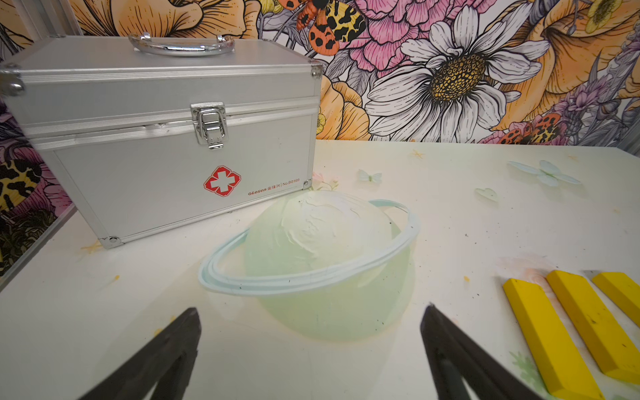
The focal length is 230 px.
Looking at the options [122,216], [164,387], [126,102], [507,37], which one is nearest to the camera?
[164,387]

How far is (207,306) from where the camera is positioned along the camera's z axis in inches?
7.96

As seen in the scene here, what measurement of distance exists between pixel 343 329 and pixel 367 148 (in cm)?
33.1

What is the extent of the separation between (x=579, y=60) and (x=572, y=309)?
504mm

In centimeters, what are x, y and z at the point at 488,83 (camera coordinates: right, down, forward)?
(33.7, -21.8, 45.5)

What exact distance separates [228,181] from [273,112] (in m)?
0.09

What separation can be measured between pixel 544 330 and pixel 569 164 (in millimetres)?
476

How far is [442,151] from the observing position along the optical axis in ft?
1.56

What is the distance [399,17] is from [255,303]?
1.441 feet

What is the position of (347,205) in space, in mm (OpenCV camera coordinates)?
(37, 6, 320)

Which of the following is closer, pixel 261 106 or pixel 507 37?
pixel 261 106

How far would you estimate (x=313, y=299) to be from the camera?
0.22m

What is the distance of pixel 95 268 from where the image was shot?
0.21 metres

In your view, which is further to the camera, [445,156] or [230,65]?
[445,156]

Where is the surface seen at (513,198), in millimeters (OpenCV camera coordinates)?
(315, -2, 376)

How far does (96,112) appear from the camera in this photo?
0.17m

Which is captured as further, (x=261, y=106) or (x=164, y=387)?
(x=261, y=106)

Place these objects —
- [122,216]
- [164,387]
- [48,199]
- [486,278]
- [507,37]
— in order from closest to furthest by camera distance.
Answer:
1. [164,387]
2. [122,216]
3. [486,278]
4. [48,199]
5. [507,37]

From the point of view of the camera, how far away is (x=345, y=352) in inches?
7.46

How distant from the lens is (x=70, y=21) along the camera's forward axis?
0.956 feet

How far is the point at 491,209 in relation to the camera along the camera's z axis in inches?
13.79

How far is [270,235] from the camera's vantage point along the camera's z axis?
0.27 meters

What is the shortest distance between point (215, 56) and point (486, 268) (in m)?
0.36
